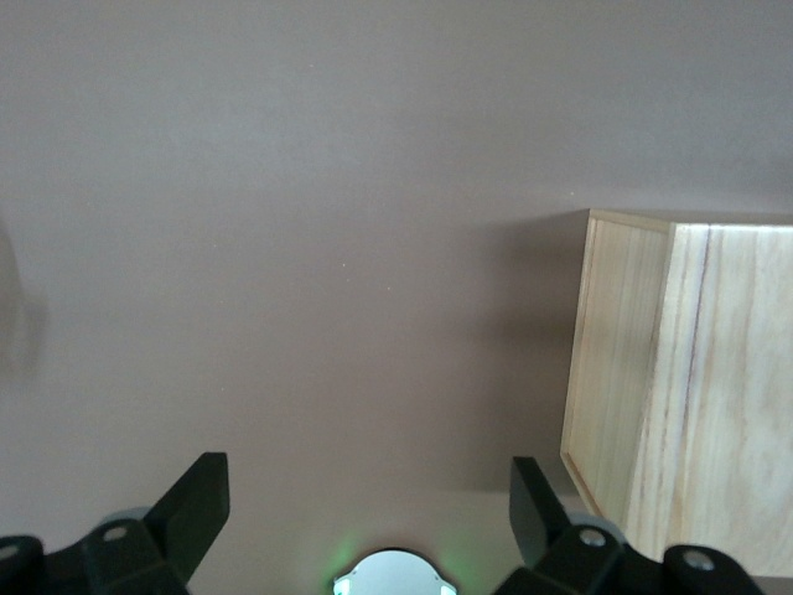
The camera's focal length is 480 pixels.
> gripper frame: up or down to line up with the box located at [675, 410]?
down
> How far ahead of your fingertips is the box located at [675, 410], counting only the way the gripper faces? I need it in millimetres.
265 millimetres
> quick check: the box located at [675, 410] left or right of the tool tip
right
